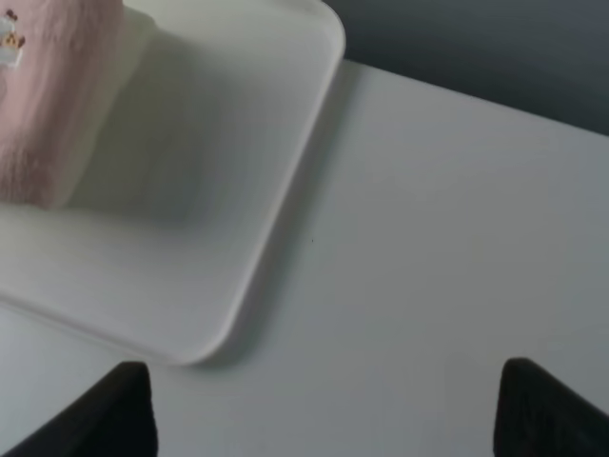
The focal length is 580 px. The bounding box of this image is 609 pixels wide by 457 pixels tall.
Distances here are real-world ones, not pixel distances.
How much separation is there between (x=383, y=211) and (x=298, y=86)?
10.6 centimetres

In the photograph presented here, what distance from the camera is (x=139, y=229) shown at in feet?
1.244

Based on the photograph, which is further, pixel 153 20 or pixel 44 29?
pixel 153 20

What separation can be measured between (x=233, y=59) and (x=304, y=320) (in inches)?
7.38

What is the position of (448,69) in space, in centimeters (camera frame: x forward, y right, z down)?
(52.9, 12.8, -14.5)

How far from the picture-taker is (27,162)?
12.65 inches

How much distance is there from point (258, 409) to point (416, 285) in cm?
12.6

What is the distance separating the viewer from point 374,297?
371 millimetres

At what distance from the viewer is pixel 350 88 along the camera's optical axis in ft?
1.324

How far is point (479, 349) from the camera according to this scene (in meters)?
0.364

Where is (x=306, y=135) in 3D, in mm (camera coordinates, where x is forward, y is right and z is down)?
(391, 0, -64)

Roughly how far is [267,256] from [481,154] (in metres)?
0.159

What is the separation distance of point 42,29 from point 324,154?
0.183m

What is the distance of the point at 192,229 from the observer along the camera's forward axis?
379mm

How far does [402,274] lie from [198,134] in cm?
16.5

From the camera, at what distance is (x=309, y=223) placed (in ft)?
1.251

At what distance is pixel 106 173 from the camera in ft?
1.270

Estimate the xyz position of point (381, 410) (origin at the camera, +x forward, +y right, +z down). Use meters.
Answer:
(0.355, 0.045, 0.110)

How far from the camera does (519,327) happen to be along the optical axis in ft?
1.205
